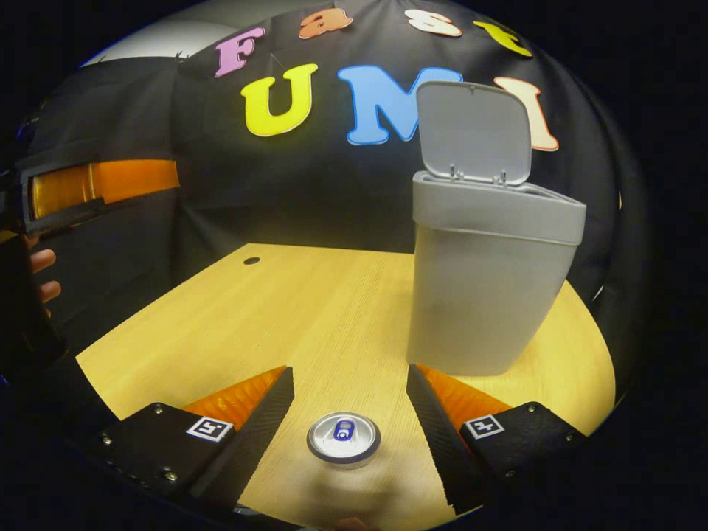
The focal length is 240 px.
Q: closer one? the point at (289, 226) / the point at (523, 162)
1) the point at (289, 226)
2) the point at (523, 162)
A: 2
Q: closer one? the point at (319, 278) / the point at (316, 392)
1) the point at (319, 278)
2) the point at (316, 392)
A: 2
Q: closer one? the point at (203, 230) / the point at (372, 168)
1) the point at (372, 168)
2) the point at (203, 230)
A: 1
Q: So how far away from us is the point at (426, 271) in this picture?
1) 15cm
2) 23cm
3) 37cm
A: 2
